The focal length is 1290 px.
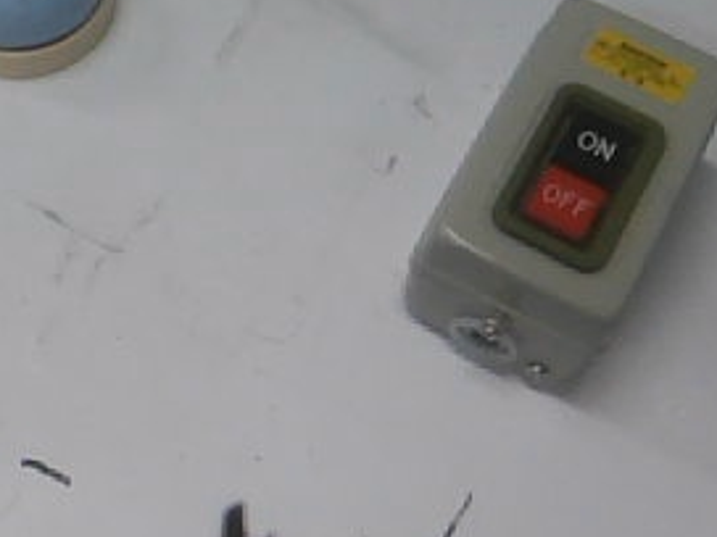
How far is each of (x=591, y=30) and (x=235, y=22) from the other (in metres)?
0.117

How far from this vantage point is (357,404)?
0.383 metres

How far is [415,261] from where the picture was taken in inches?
14.63

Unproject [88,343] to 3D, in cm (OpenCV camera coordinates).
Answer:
(-8.0, 2.2, 37.7)

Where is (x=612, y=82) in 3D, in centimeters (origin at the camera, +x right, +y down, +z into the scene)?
(7.1, -5.2, 38.2)

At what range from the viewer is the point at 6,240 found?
0.386m

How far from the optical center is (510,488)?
1.244 feet

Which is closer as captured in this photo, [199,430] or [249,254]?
[199,430]

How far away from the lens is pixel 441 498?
37.5 centimetres

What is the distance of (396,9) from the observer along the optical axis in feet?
1.467

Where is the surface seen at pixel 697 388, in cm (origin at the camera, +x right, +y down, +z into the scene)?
(10.0, 3.6, 40.3)

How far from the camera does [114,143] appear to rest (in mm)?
407

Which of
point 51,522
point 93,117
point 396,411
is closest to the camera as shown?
point 51,522

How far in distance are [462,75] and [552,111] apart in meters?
0.073

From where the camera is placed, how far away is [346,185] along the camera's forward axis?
41.4 cm

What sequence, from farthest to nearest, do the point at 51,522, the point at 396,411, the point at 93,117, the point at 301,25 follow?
the point at 301,25, the point at 93,117, the point at 396,411, the point at 51,522

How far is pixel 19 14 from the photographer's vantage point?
0.393 metres

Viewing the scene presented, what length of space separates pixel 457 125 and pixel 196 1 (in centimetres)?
9.6

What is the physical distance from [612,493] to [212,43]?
0.190 m

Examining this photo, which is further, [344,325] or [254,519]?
[344,325]

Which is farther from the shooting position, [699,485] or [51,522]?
[699,485]

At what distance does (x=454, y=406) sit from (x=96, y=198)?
0.126 metres

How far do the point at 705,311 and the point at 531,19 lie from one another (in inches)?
4.53
